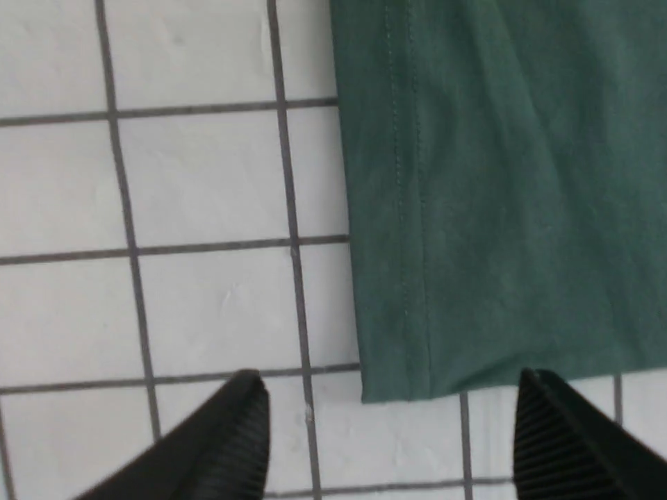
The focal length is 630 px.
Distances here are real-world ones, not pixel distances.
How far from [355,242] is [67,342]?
0.091 m

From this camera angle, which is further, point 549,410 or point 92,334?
point 92,334

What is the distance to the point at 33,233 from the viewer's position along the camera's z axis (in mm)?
190

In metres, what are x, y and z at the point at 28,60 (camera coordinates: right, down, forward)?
(-0.085, -0.053, 0.184)

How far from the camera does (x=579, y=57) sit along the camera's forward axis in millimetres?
176

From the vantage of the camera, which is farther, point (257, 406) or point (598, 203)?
point (598, 203)

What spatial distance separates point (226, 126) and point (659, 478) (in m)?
0.144

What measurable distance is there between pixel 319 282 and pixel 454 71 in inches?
2.86

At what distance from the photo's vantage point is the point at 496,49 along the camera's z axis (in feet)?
0.582

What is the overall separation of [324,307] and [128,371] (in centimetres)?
6.2

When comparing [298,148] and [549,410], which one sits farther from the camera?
[298,148]

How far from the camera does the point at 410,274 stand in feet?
0.607

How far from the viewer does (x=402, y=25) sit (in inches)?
7.01

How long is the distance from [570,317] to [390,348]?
5.5cm

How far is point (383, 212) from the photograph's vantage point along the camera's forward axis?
0.601ft

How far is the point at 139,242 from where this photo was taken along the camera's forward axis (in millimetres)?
189

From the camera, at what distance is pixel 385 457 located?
0.634ft

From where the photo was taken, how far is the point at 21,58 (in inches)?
7.24

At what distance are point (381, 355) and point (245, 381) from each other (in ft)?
0.280

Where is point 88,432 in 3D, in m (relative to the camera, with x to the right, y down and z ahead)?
(-0.074, 0.056, 0.196)

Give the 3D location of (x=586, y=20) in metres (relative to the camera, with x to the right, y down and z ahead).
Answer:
(0.072, -0.065, 0.175)
